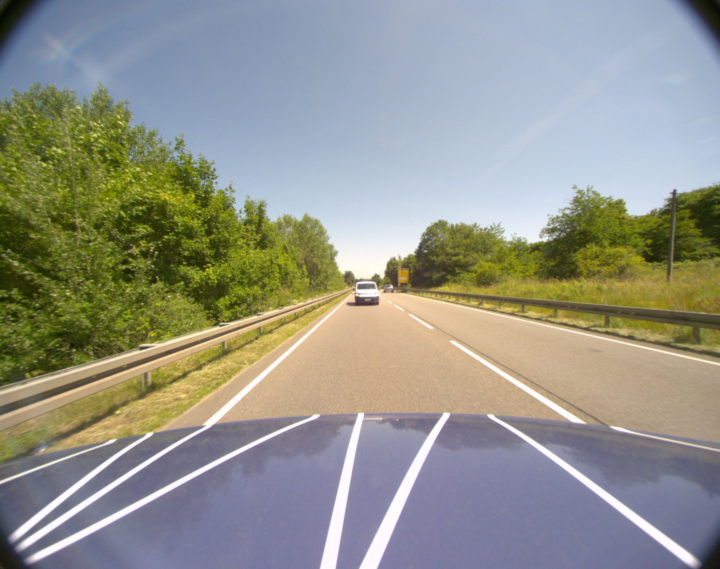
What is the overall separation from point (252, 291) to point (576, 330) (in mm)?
13063

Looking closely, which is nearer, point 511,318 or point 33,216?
point 33,216

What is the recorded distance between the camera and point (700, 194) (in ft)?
107

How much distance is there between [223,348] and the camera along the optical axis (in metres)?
4.97

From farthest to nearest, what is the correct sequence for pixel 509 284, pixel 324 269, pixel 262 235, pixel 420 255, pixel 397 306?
pixel 420 255 > pixel 324 269 > pixel 509 284 > pixel 397 306 > pixel 262 235

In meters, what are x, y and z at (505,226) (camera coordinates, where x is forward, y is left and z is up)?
(36.06, -20.54, 8.68)

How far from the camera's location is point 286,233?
3891 cm

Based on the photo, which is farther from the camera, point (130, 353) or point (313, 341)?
point (313, 341)

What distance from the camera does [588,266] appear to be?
61.8 ft

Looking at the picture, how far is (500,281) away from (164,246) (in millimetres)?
23592

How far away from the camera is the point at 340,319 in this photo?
1214 cm

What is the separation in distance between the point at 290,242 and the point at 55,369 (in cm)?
3484

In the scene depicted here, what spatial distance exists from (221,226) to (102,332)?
6.50 m

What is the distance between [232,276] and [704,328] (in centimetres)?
1359

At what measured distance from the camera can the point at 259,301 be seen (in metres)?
13.6

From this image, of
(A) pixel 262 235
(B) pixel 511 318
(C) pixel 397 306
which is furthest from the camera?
(C) pixel 397 306

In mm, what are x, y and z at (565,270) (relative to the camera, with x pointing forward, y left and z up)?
(21648, -17430, 1409)

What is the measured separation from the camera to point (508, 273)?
22.6m

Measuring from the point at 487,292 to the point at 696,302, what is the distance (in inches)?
427

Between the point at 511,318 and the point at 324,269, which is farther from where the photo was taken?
the point at 324,269

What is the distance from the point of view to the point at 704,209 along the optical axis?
104ft

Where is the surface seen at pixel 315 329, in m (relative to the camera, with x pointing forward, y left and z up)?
(9.73, 1.78, -1.60)

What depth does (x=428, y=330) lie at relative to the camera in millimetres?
8510
